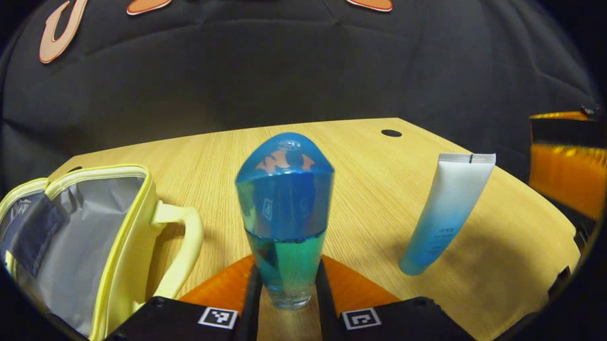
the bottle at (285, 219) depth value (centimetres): 8.1
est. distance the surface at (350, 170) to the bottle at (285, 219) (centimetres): 27.6
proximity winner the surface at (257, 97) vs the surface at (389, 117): surface at (257, 97)
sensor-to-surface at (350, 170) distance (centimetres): 34.2
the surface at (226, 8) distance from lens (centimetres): 32.0
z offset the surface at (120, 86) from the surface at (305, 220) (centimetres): 25.7
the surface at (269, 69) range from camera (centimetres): 45.3
